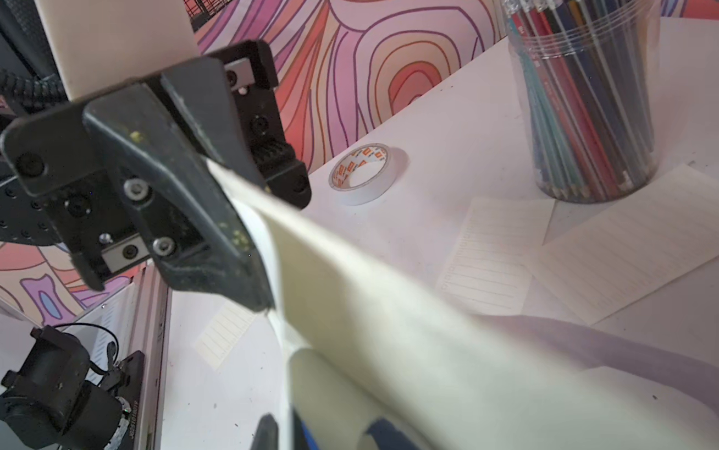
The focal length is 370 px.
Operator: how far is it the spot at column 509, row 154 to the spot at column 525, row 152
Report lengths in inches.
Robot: roughly 0.6 in
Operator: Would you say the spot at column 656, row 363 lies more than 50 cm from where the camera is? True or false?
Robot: false
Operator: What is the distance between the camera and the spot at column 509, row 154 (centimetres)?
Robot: roughly 45.1 cm
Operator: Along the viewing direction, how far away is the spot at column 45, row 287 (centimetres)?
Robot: roughly 57.7 cm
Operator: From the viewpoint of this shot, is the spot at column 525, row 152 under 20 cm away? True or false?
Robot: false
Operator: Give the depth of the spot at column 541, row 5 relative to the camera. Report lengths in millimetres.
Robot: roughly 272 mm
